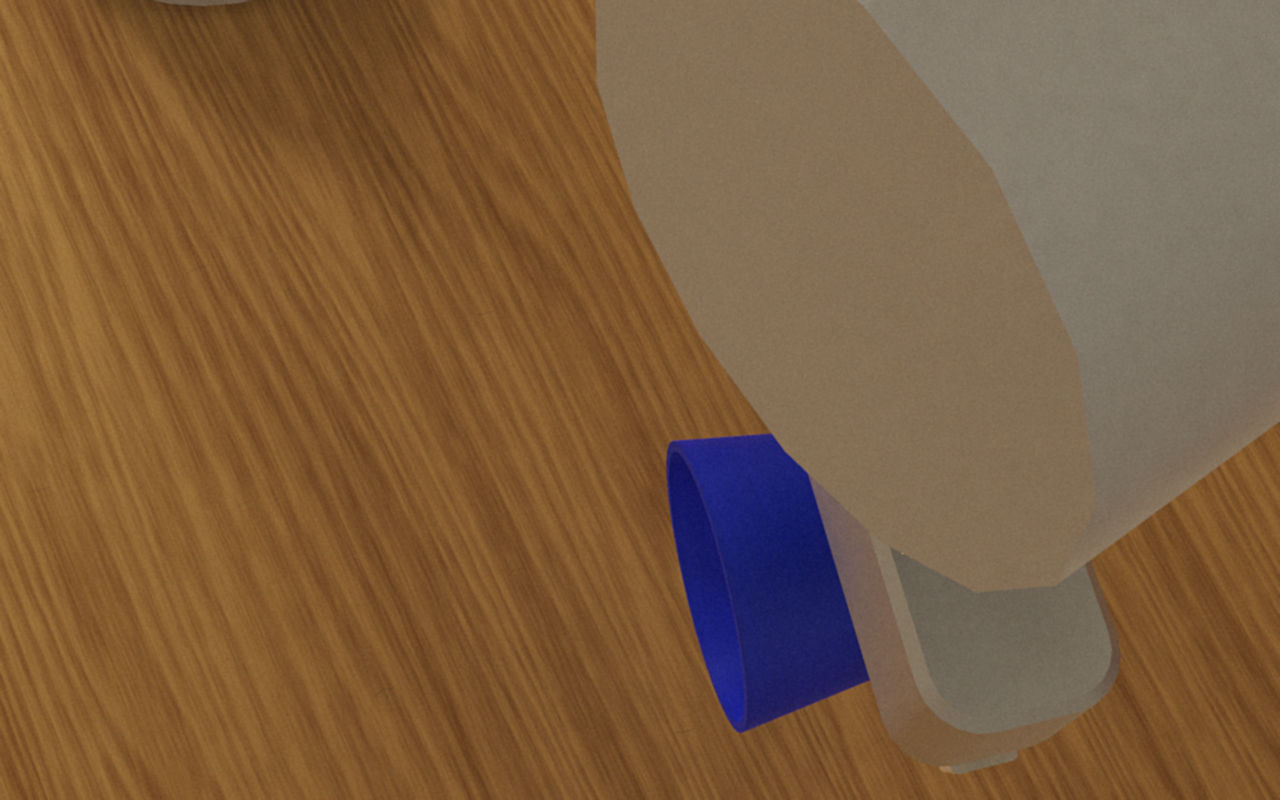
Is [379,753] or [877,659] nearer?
[877,659]

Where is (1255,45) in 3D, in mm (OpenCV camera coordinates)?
(74, -43, 220)

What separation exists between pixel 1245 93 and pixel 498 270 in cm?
44.8

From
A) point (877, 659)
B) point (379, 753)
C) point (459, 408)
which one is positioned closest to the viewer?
point (877, 659)

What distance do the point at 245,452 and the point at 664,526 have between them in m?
0.144

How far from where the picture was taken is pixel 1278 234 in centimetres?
22.4

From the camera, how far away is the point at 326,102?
0.661 meters

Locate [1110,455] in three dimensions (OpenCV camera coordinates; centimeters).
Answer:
(5.8, 0.7, 22.4)

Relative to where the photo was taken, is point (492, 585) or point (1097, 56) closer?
point (1097, 56)

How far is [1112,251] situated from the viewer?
213 mm

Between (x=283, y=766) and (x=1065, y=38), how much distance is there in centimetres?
43.6

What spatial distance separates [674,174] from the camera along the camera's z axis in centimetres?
28.4

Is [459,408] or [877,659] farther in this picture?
[459,408]

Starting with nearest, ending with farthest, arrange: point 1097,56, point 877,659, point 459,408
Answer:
point 1097,56
point 877,659
point 459,408

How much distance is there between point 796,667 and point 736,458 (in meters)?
0.058

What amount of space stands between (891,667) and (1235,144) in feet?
0.670

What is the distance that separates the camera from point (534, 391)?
0.638 metres

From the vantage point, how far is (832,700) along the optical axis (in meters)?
0.619

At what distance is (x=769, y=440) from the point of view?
501 millimetres

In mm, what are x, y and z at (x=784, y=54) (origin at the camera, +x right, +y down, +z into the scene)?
(18, -44, 233)

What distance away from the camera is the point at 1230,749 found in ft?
2.082

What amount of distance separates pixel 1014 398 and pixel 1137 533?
1.466ft

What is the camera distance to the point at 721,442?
50.0 cm
